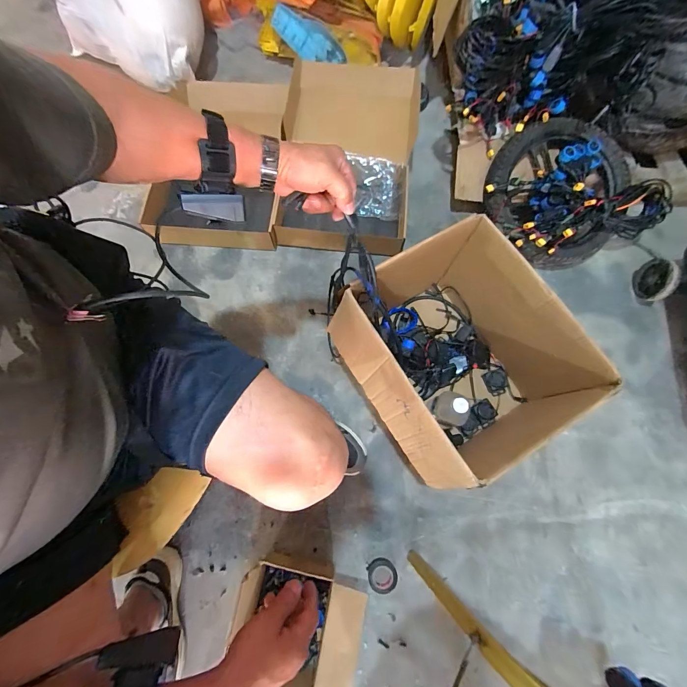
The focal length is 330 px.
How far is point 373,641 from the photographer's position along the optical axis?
0.690m

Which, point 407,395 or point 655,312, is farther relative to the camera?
point 655,312

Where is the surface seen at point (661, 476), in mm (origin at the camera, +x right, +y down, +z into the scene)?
(744, 311, 773)

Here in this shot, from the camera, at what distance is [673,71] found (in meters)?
0.752

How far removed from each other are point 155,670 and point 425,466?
44.5cm

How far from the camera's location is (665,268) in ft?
2.763

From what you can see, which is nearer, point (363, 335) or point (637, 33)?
point (363, 335)

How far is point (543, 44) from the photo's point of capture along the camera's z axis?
2.440ft

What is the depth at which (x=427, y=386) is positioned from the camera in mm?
802

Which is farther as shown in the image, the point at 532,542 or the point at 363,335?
the point at 532,542

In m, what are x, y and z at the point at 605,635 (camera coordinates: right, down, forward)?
(0.543, 0.604, 0.683)

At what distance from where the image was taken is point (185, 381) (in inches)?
14.01

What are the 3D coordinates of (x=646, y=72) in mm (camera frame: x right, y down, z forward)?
(671, -600, 731)

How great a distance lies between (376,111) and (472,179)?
0.368 metres

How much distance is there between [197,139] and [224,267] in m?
0.641

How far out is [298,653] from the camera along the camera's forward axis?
1.197ft

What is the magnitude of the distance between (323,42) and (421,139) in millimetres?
430

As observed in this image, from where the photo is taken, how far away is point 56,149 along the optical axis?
22.4 cm

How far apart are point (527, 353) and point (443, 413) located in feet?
0.796

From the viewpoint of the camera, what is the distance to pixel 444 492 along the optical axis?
2.519ft

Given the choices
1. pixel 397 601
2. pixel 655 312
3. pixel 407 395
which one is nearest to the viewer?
pixel 407 395

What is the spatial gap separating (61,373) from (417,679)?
85.1cm

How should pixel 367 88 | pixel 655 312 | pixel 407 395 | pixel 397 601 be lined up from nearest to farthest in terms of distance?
pixel 407 395
pixel 397 601
pixel 655 312
pixel 367 88
